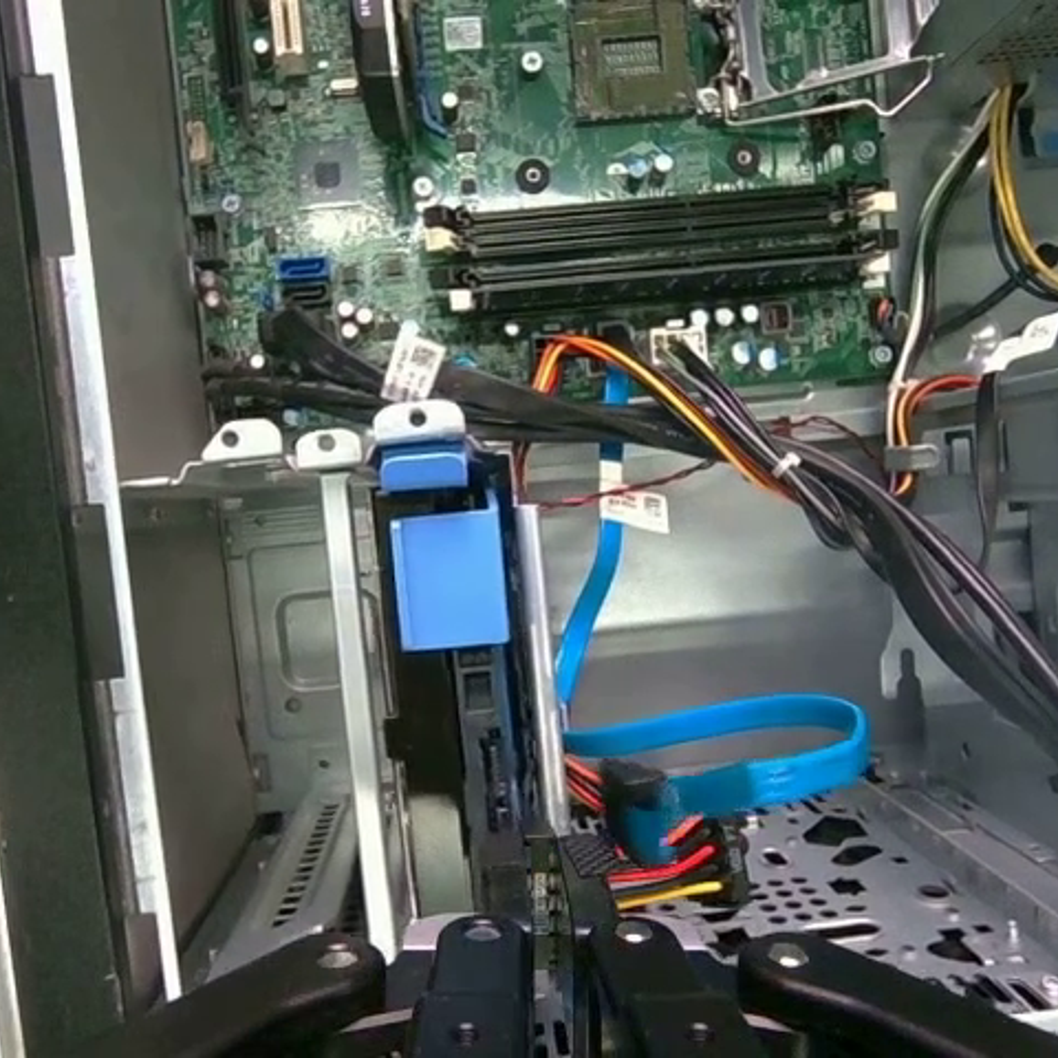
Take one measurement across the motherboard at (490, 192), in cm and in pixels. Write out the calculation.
Physical span: about 23.8 cm
Endpoints: (188, 192), (878, 192)
Apparent span = 878 - 188 = 690 px
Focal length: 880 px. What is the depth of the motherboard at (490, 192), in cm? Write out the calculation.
Depth = focal length * physical span / apparent span = 880 * 23.8 / 690 = 30.4 cm
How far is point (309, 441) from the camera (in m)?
0.17
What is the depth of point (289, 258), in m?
0.30
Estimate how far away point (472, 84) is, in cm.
30.4
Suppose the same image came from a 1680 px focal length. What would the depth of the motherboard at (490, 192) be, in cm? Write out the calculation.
Depth = focal length * physical span / apparent span = 1680 * 23.8 / 690 = 57.9 cm
